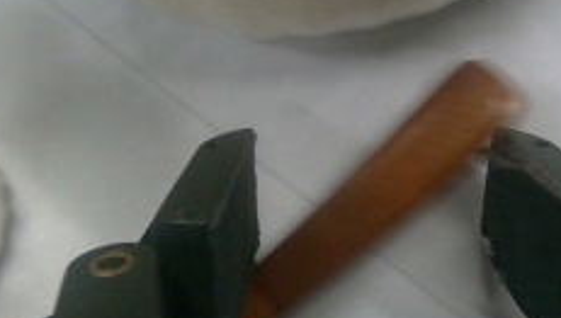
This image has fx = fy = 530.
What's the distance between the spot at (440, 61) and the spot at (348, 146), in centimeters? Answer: 3
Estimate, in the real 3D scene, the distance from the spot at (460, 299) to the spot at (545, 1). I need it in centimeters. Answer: 8
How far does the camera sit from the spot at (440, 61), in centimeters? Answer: 13
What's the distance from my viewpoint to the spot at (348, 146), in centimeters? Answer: 12
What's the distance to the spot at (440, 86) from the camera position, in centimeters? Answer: 12
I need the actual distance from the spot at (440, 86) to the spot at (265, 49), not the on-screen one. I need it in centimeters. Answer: 5
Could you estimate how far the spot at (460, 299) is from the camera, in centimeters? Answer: 10
